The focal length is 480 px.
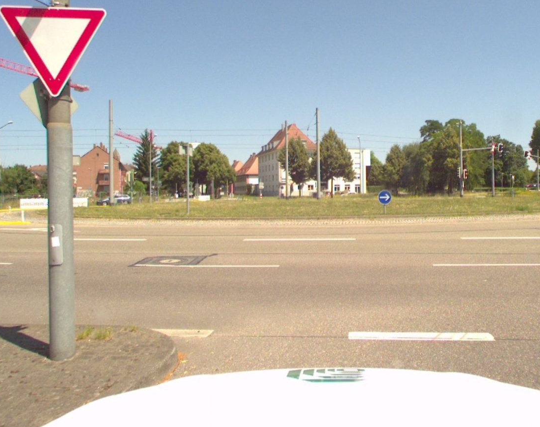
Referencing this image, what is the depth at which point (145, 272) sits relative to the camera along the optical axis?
355 inches

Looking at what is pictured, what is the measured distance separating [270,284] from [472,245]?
19.7ft

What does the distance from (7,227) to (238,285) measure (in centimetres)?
1722

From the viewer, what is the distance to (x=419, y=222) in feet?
57.6

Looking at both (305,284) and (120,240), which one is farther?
(120,240)

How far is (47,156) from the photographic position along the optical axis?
36565mm

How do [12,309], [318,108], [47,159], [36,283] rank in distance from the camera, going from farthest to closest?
[318,108]
[47,159]
[36,283]
[12,309]

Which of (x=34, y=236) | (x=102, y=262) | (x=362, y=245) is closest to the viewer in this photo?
(x=102, y=262)

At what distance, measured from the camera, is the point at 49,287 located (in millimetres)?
7948

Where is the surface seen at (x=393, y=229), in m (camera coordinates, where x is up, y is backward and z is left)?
(-0.52, -15.06, -4.02)

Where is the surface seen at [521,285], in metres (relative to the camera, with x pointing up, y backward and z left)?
(-1.06, -6.83, -3.76)

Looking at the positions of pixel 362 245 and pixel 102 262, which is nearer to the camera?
pixel 102 262

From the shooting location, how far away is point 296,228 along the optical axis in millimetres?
16403

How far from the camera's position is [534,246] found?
10.6 meters

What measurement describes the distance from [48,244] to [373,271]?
10.0 m

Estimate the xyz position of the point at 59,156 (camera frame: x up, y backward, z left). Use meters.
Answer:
(4.23, -37.24, 15.36)

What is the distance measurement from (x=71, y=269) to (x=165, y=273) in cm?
211

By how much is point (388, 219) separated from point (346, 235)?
506cm

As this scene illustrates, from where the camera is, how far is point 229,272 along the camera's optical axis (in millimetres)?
8682

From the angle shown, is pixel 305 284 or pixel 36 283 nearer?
pixel 305 284

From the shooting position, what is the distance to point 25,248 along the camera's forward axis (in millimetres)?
13482

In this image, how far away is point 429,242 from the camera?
11817mm

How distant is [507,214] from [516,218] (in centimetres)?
153
